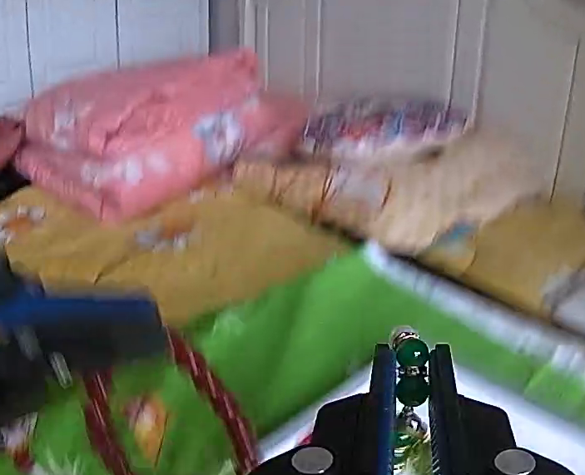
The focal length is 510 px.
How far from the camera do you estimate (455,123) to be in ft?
3.34

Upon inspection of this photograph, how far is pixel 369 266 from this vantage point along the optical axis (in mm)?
544

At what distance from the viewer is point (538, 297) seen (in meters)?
0.75

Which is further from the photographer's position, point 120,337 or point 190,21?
point 190,21

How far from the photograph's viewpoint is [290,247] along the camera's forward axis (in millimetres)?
938

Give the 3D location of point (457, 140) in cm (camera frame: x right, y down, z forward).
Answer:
(34.5, -20.9, 103.6)

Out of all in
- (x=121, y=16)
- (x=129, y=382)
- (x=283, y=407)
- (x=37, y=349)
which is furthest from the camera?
(x=121, y=16)

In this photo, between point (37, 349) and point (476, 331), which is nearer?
point (37, 349)

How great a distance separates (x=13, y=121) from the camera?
1214mm

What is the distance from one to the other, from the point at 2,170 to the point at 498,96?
1.29 m

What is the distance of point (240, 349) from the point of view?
44.3 centimetres

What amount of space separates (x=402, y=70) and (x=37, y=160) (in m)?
1.00

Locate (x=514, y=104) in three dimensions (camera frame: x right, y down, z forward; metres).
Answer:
(0.487, -0.303, 1.042)

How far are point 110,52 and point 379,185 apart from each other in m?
1.61

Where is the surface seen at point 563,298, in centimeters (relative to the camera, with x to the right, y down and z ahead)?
(42.1, 9.8, 72.0)

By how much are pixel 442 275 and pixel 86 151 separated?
0.85 meters

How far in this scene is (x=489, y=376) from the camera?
1.160ft

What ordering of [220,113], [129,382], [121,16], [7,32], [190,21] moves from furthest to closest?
1. [190,21]
2. [121,16]
3. [7,32]
4. [220,113]
5. [129,382]

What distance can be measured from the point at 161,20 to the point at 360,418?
7.534 ft

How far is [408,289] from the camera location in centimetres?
50.7

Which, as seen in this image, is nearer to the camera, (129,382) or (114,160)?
(129,382)

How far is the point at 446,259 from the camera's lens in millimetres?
862

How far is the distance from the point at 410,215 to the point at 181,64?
2.467 ft
